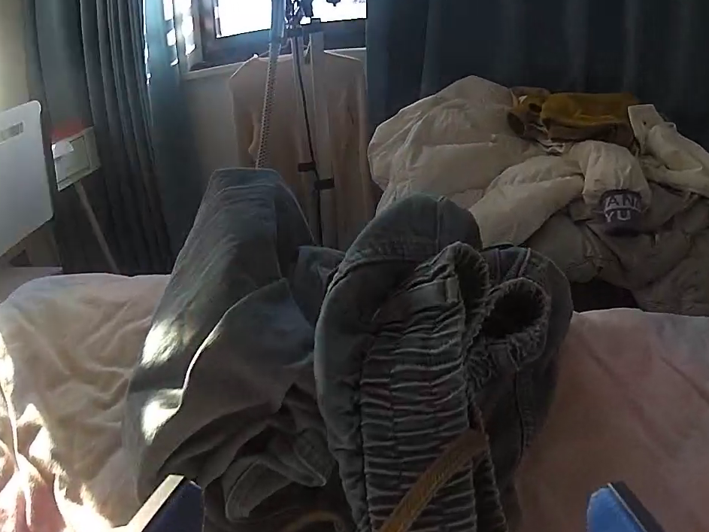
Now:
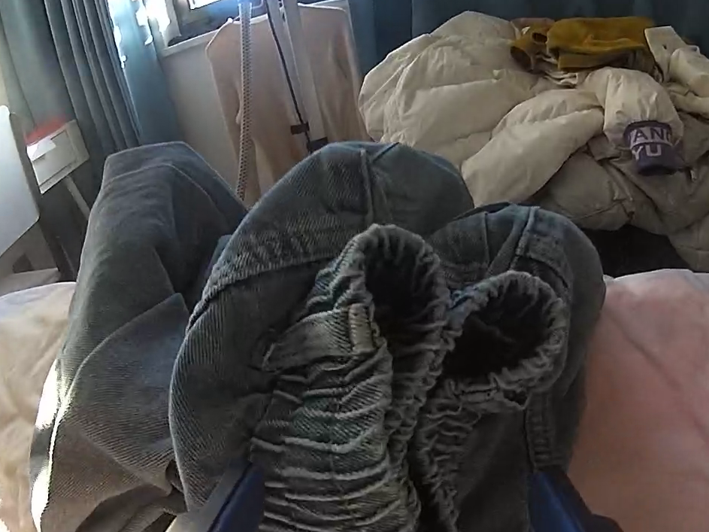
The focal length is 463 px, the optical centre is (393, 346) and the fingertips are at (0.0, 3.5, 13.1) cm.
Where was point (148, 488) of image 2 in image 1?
[265, 405]
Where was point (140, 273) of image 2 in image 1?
[262, 258]
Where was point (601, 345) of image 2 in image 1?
[567, 351]
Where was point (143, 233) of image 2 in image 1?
[263, 231]
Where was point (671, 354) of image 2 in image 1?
[620, 363]
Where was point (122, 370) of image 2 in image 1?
[260, 317]
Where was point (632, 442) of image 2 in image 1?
[588, 419]
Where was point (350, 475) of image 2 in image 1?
[439, 367]
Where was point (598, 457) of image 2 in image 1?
[564, 427]
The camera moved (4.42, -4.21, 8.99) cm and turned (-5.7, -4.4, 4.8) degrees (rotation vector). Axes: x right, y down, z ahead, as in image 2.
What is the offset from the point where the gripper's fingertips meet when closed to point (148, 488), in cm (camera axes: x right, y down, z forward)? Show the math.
In image 1: (265, 405)
Lens distortion: too large to triangulate
Depth ≈ 15.3 cm
Right of the camera ≈ -9.3 cm
Down from the camera ≈ 5.4 cm
Offset = (right, down, depth) − fingertips = (-9.3, 5.4, 15.3) − (0.0, 3.5, 13.1) = (-9.3, 1.9, 2.2) cm
Would the fingertips close on that exact spot? no
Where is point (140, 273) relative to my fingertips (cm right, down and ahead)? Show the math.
In image 1: (262, 258)
Lens distortion: too large to triangulate
Depth ≈ 17.3 cm
Right of the camera ≈ -10.7 cm
Down from the camera ≈ -3.1 cm
Offset = (right, down, depth) − fingertips = (-10.7, -3.1, 17.3) − (0.0, 3.5, 13.1) = (-10.7, -6.6, 4.2) cm
Would the fingertips close on that exact spot? no
